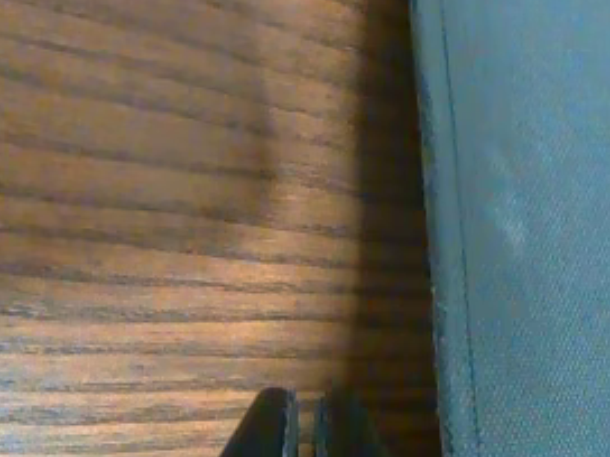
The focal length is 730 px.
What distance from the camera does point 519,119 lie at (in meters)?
0.12

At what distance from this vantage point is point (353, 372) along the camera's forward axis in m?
0.14

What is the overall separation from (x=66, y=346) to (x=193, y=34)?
0.05 m

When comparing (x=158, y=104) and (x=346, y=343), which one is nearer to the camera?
(x=158, y=104)

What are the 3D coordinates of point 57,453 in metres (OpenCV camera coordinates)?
(-0.038, 0.034, 0.114)

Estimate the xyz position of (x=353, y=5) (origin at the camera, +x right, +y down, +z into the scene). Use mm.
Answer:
(8, -38, 121)

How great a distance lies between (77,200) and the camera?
10.5 centimetres

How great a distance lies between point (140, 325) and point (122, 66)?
41 mm

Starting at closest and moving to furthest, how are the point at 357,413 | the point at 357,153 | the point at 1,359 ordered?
the point at 357,413 → the point at 1,359 → the point at 357,153

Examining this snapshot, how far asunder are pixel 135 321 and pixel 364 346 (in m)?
0.05

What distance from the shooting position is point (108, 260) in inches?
4.34

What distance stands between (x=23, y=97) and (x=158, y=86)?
0.064ft

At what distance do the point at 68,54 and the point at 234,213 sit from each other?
3.7 centimetres

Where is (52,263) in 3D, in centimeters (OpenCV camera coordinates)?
(-3.6, 0.5, 10.6)

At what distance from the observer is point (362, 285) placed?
140mm

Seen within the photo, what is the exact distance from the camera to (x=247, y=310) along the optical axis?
0.13 m

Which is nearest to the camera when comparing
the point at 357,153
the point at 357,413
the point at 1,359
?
the point at 357,413

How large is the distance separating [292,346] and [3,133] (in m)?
0.06

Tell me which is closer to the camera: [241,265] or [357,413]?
[357,413]

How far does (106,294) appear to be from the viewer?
0.11 metres

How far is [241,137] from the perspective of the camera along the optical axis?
0.383 ft

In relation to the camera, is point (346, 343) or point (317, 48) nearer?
point (317, 48)

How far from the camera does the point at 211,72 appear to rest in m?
0.11
